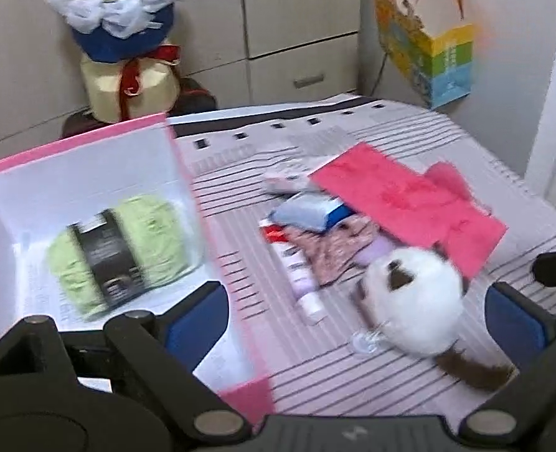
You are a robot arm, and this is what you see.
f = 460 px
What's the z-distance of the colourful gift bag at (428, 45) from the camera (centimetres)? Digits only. 78.9
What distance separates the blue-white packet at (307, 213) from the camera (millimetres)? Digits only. 426
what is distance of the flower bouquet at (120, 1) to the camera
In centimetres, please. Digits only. 66.5
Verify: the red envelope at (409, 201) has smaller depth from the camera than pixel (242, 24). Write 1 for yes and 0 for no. 1
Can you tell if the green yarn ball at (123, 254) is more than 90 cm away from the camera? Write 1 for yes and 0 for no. 0
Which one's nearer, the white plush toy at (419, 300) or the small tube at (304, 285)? white plush toy
